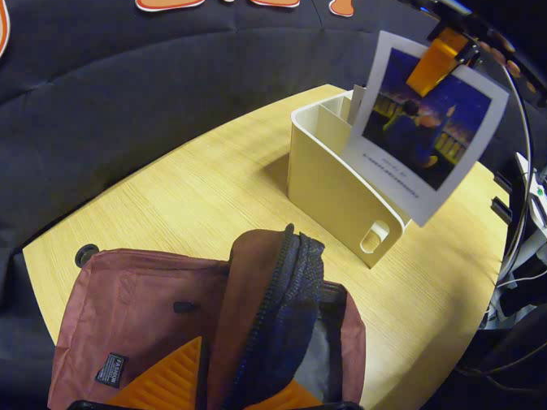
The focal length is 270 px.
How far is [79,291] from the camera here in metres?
0.25

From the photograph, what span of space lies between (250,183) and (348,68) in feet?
2.45

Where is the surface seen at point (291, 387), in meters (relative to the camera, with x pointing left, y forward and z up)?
(-0.014, 0.085, -0.085)

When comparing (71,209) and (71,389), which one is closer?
(71,389)

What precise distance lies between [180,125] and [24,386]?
743mm

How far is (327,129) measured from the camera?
1.428 ft

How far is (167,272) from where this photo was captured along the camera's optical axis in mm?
298

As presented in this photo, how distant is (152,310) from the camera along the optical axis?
0.873 ft

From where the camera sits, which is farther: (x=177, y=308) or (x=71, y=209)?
(x=71, y=209)

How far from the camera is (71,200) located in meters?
0.42

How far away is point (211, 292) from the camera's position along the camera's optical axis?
0.30 meters

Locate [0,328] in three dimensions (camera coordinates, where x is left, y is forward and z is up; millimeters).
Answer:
(495, 220, -248)

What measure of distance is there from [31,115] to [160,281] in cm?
35.0

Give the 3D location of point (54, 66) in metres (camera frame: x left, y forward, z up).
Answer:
(0.275, 0.218, 0.246)

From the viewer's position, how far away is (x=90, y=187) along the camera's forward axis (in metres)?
0.44

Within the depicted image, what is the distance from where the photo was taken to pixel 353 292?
396mm

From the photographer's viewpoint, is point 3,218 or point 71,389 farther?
point 3,218

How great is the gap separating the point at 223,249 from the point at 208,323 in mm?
177

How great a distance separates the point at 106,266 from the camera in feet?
0.91

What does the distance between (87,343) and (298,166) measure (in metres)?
0.43

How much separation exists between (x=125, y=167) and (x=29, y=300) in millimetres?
403
